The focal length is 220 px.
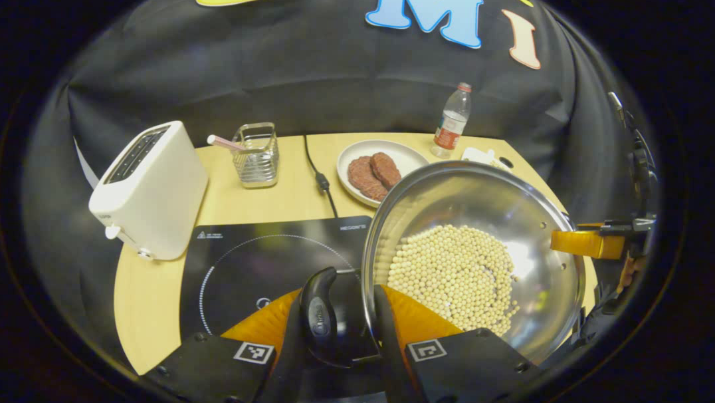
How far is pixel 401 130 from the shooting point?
1.942 ft

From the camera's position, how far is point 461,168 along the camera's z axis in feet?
0.699

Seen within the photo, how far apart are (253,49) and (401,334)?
54.4 cm

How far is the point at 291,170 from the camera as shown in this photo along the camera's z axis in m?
0.440

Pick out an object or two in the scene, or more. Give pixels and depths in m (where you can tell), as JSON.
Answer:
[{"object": "wire basket", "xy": [256, 153]}, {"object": "power cord", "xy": [319, 177]}, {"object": "steel pot", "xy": [470, 207], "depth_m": 0.244}, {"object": "white toaster", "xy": [147, 187]}, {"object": "black induction cooktop", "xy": [258, 260], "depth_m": 0.247}]

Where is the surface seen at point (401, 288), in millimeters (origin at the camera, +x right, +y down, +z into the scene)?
(44, 96, 188)

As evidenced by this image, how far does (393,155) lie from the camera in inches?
19.17

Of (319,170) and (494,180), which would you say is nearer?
(494,180)

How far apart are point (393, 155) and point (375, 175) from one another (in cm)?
9.9

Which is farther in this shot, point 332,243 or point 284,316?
point 332,243

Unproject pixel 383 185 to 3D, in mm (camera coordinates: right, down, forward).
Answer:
(52, -35, 417)

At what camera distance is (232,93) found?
37.3 centimetres

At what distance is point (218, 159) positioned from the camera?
44.5cm

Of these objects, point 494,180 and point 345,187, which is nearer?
point 494,180

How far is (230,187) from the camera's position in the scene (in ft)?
1.275

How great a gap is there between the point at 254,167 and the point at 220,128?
22.9cm

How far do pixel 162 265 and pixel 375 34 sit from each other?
2.268 feet

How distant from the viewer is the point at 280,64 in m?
0.353
